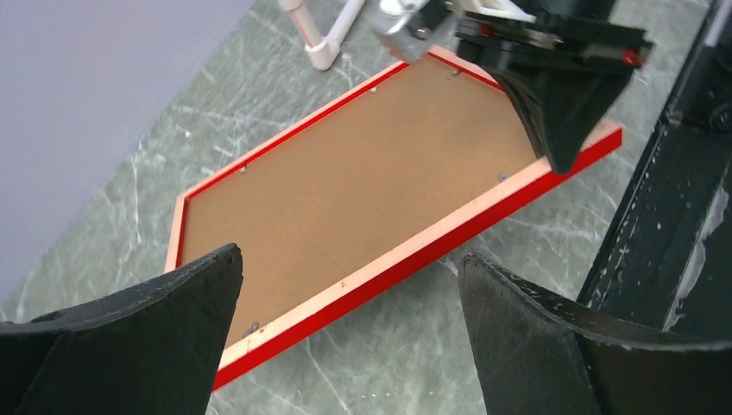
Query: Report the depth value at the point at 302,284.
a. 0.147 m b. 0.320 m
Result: b. 0.320 m
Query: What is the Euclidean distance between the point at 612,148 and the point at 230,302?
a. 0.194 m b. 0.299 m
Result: b. 0.299 m
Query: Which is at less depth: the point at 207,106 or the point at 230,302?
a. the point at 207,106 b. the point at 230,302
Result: b. the point at 230,302
